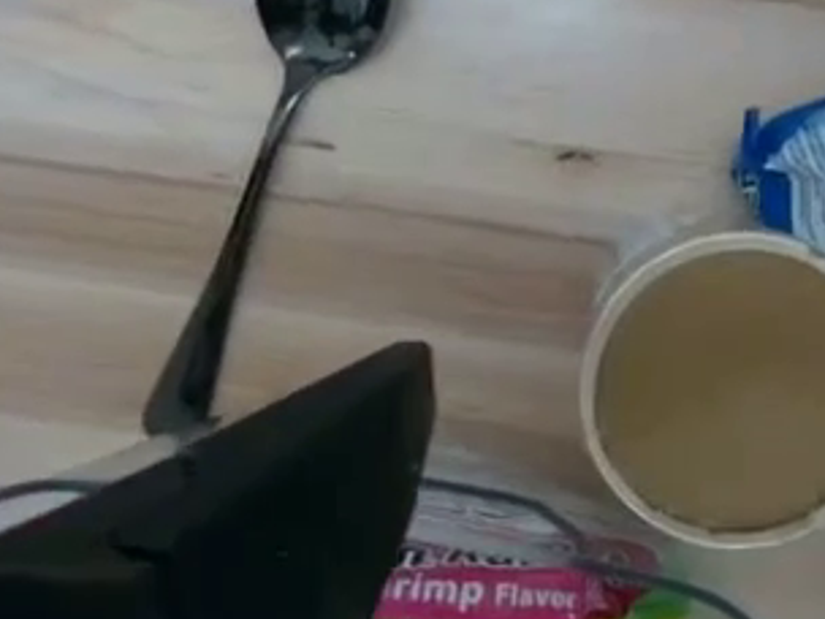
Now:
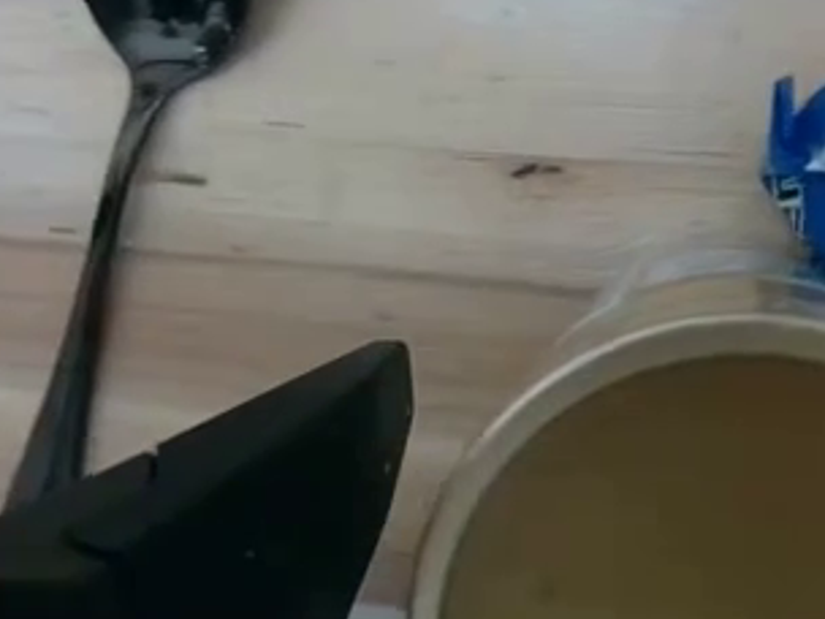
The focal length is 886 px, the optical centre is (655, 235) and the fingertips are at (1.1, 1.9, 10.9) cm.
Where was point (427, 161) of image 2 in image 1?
[494, 144]
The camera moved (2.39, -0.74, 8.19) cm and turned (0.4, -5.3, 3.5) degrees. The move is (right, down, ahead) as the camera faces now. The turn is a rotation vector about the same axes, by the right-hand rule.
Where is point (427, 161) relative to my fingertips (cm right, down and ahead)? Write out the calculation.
Same point in image 1: (494, 144)
Lens distortion: small
With the camera's turn undone = (494, 144) rotated by (-0.4, 5.3, -3.5) degrees = (573, 159)
Disparity in x = 573 − 427 = 146 px
Pixels from centre = 573 − 655 = -82 px
Depth = (focal length × move right − pixels from centre × move ahead) / disparity = (886 × 2.39 − (-82) × 8.19) / 146 = (2117.54 − (-671.58)) / 146 = 2789.12 / 146 = 19.1 cm
Right of the camera = (x − centre x) × depth / focal length = (427 − 655) × 19.1 / 886 = -4.9 cm
Down from the camera = (y − centre y) × depth / focal length = (161 − 235) × 19.1 / 886 = -1.6 cm
Offset = (right, down, depth) − fingertips = (-4.9, -1.6, 19.1) − (1.1, 1.9, 10.9) = (-6.0, -3.5, 8.2) cm
Would closing now pinch that exact spot? no
